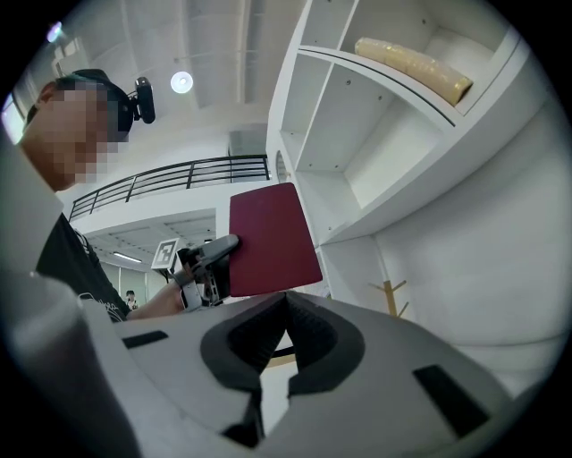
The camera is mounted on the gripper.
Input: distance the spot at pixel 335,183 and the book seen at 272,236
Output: 0.431 m
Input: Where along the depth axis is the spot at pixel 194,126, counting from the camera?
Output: 2.533 m
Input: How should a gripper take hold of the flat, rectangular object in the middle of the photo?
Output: Pinch it firmly by an edge.
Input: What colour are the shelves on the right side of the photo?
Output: The shelves are white.
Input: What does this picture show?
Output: A fisheye view from a gripper shows a person wearing head-mounted gear beside white shelves, with a flat dark red object held up in a bright room with a black-railed balcony.
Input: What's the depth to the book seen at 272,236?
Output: 0.247 m
